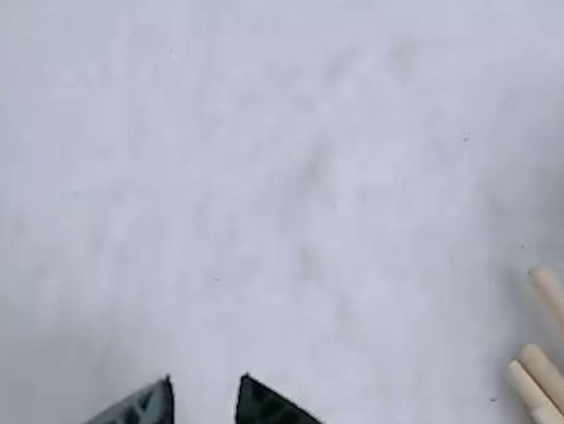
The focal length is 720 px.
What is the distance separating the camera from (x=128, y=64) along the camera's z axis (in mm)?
193

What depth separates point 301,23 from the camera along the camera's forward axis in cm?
19.6

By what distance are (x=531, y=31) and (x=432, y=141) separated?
0.126 feet

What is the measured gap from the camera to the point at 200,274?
0.177m

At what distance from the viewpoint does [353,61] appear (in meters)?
0.193

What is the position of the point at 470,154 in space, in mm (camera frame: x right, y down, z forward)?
(46, -14, 186)

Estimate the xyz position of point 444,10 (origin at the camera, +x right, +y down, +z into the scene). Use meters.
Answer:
(0.041, -0.051, 0.197)

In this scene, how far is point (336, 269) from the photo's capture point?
177 mm

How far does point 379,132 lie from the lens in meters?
0.188

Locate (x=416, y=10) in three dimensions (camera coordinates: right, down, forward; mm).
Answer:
(34, -52, 197)

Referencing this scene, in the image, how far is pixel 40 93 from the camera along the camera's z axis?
0.191 m

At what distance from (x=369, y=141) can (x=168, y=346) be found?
0.234 feet

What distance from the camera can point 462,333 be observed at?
0.173m

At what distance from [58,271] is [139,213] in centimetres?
2.5

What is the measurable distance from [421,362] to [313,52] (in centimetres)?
8.3

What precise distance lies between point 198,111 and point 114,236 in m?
0.039

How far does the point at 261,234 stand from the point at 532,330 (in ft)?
0.217

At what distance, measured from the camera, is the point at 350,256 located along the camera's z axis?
0.585 feet
